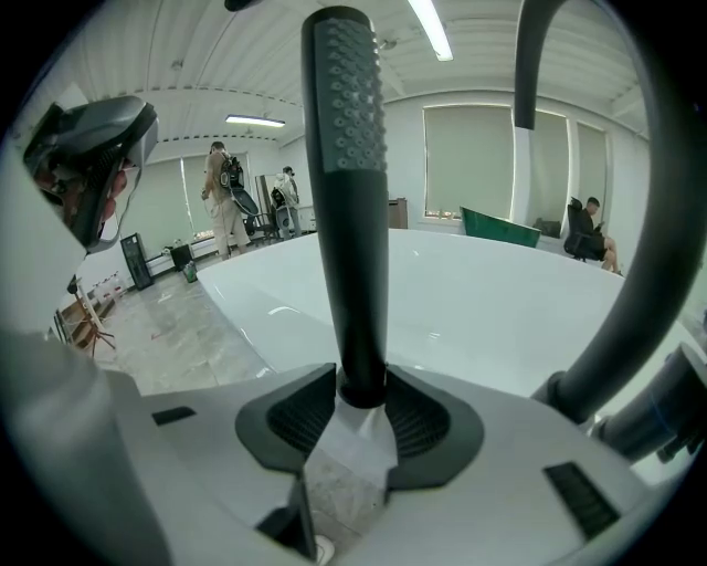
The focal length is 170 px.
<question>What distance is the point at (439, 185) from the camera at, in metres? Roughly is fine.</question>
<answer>2.74 m</answer>
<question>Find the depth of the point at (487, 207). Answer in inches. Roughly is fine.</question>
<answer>95 in</answer>
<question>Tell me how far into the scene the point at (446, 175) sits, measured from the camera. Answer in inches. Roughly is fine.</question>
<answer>102 in</answer>
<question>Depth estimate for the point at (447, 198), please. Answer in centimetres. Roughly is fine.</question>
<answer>276 cm</answer>
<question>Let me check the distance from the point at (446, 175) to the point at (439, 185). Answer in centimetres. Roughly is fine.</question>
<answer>24 cm</answer>
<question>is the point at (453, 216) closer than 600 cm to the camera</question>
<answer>yes</answer>
